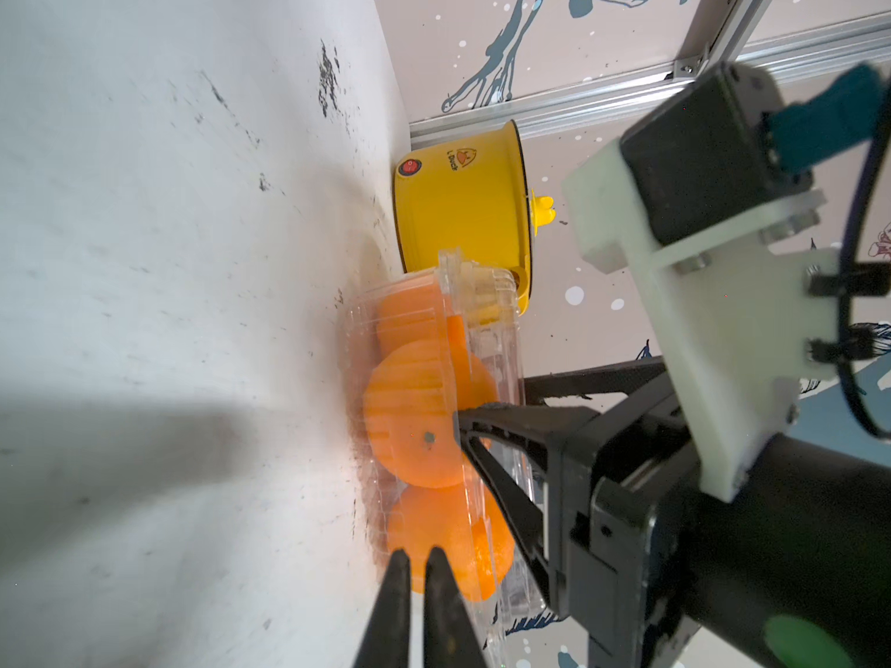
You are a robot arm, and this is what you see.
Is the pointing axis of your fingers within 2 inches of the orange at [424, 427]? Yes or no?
yes
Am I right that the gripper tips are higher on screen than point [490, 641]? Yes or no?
yes
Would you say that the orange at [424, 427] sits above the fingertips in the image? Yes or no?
yes
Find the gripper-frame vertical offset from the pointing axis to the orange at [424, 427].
1.2 inches down
